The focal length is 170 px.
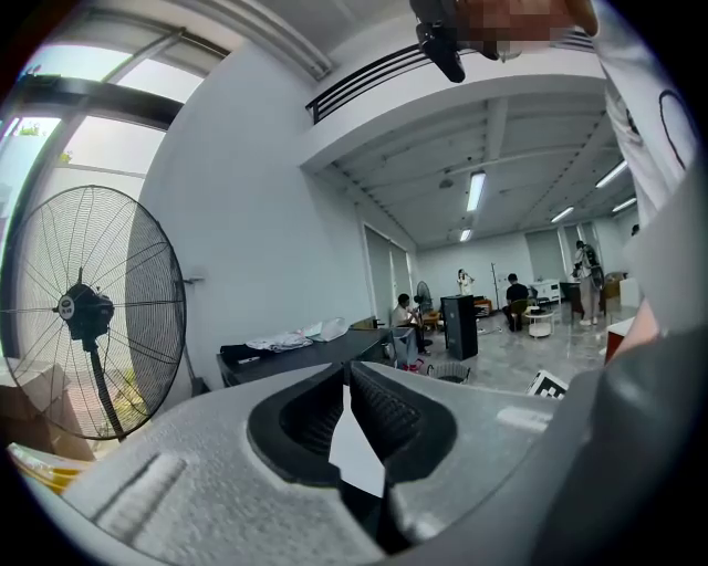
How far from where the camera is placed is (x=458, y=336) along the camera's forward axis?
241.5cm

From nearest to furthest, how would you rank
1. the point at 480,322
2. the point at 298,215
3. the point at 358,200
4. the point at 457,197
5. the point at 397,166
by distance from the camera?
the point at 298,215 < the point at 397,166 < the point at 358,200 < the point at 457,197 < the point at 480,322

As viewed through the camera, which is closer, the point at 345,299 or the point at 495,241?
the point at 345,299

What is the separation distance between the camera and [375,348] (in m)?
0.566

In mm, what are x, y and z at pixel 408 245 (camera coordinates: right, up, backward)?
(1790, 1067, -4956)

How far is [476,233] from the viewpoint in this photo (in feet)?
14.543

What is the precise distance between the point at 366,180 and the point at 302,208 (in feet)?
4.250

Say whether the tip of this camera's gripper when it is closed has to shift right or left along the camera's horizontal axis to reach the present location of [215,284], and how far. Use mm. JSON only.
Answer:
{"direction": "left", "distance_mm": 762}

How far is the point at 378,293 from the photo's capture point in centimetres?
304.7

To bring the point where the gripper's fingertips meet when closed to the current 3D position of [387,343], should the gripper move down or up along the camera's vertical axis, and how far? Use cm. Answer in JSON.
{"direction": "down", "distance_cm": 20.3}

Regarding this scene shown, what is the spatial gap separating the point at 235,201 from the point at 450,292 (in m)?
5.645

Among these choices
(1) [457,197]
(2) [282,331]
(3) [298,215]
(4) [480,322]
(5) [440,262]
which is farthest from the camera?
(5) [440,262]

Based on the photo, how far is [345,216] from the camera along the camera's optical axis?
2.123m

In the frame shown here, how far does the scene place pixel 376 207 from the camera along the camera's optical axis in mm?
2956

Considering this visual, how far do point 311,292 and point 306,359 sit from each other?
3.165ft

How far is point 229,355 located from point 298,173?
1657mm

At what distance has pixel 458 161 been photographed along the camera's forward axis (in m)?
1.811

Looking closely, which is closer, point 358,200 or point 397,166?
point 397,166

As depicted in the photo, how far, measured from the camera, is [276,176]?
122.0 cm

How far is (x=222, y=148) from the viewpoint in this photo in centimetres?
81.6

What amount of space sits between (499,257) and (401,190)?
13.833 ft

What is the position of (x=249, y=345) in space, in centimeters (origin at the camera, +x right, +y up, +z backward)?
(-44.0, -28.4, -63.3)

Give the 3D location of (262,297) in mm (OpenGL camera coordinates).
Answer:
(-581, -117, -1023)

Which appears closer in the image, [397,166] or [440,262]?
[397,166]

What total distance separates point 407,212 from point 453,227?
2.066 metres

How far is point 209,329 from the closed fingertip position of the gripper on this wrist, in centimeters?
99.1

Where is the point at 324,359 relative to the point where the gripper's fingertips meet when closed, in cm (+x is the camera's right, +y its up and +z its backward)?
(-8.7, -18.6, -35.9)
